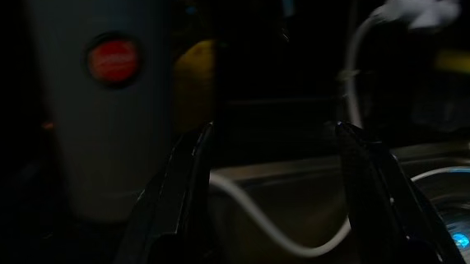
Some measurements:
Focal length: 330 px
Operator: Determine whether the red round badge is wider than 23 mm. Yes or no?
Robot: yes
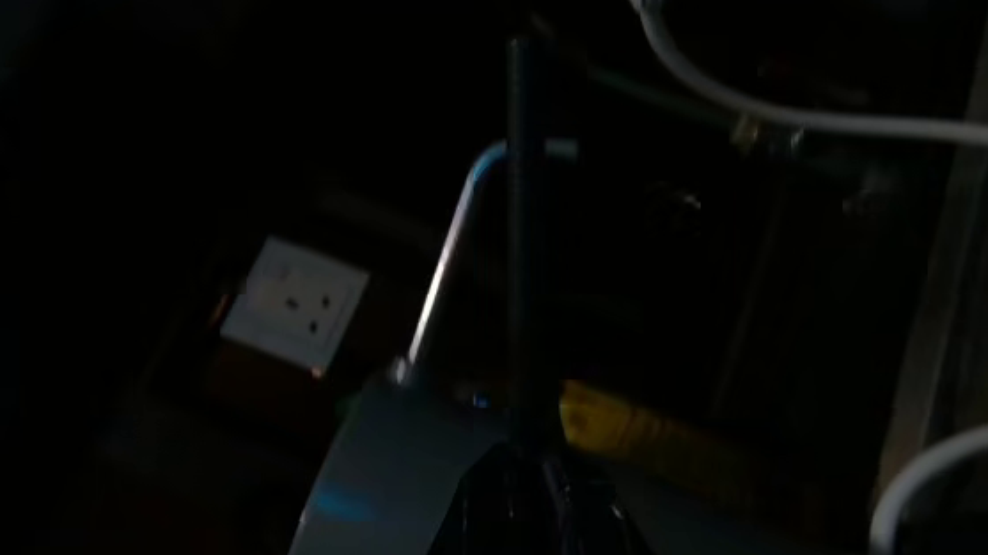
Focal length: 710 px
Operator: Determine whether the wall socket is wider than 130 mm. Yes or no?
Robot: no
